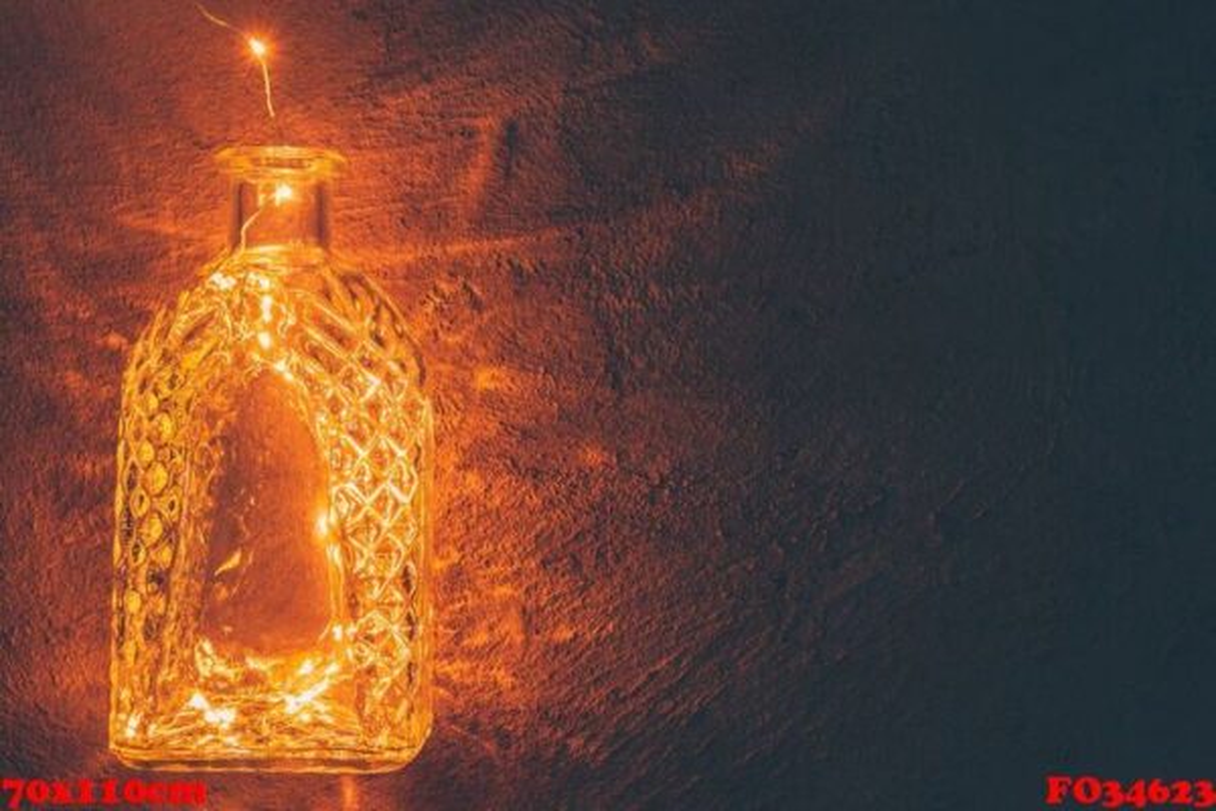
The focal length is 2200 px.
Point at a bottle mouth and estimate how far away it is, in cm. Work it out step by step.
Location: (280, 163)
Opposite edges: (215, 161), (345, 165)
Size in pixels = √((345 − 215)² + (165 − 161)²) = 130 px
Physical size ≈ 3.7 cm
Depth = focal length × physical size / size in pixels = 2200 × 3.7 / 130 = 62.6 cm
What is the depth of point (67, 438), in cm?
68.3
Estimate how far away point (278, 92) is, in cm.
68.4
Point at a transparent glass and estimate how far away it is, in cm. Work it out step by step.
Location: (274, 507)
Opposite edges: (268, 769), (280, 149)
Size in pixels = √((280 − 268)² + (769 − 149)²) = 620 px
Physical size ≈ 17.8 cm
Depth = focal length × physical size / size in pixels = 2200 × 17.8 / 620 = 63.2 cm
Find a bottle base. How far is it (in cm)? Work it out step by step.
Location: (268, 759)
Opposite edges: (114, 755), (410, 759)
Size in pixels = √((410 − 114)² + (759 − 755)²) = 296 px
Physical size ≈ 8.3 cm
Depth = focal length × physical size / size in pixels = 2200 × 8.3 / 296 = 61.7 cm
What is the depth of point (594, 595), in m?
0.672
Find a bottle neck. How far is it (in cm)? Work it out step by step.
Location: (278, 213)
Opposite edges: (232, 217), (329, 209)
Size in pixels = √((329 − 232)² + (217 − 209)²) = 97 px
Physical size ≈ 2.8 cm
Depth = focal length × physical size / size in pixels = 2200 × 2.8 / 97 = 63.5 cm
